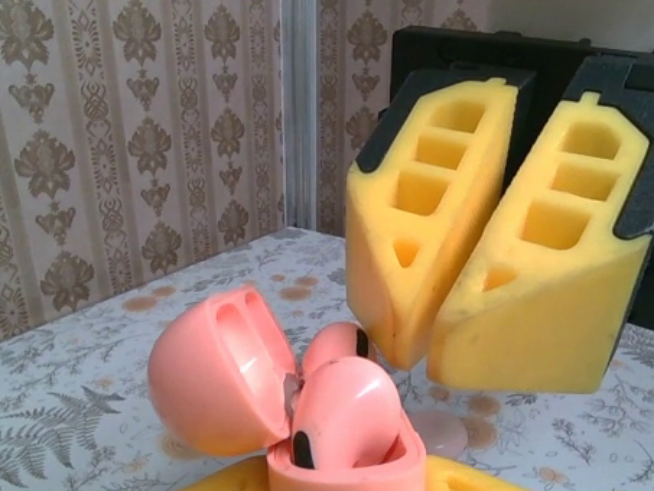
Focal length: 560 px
**How far from the camera would you say the tiny earbud at pixel (339, 412) is?
A: 3.7cm
B: 27.2cm
C: 7.3cm
D: 14.0cm**
C

**What's the depth to the spot at pixel (480, 370)?
A: 13.3cm
B: 9.4cm**
B

**Give me the depth of the spot at pixel (275, 444).
A: 3.3cm
B: 7.2cm
C: 34.4cm
D: 15.8cm**
B

